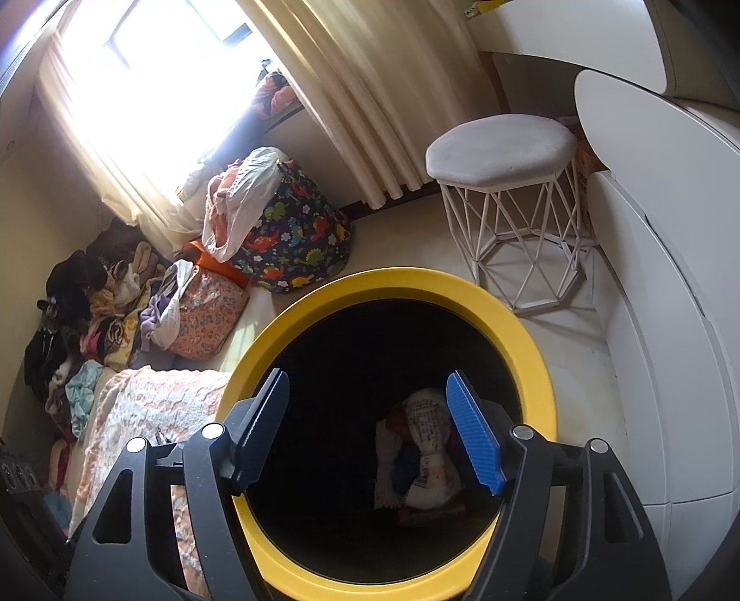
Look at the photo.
Input: Which one is closer to the lens, the white plastic bag at (428, 456) or the surface at (163, 356), in this image?
Output: The white plastic bag at (428, 456)
Input: distance from camera to the surface at (182, 384)?
Output: Approximately 0.370 m
Input: does the surface at (269, 78) exceed 2 m in distance from the camera
Answer yes or no.
Output: No
Input: Camera distance of the surface at (411, 135)?
Output: Approximately 0.954 m
Input: What depth would a depth sensor at the camera report for the surface at (379, 395)?
Output: Approximately 0.342 m
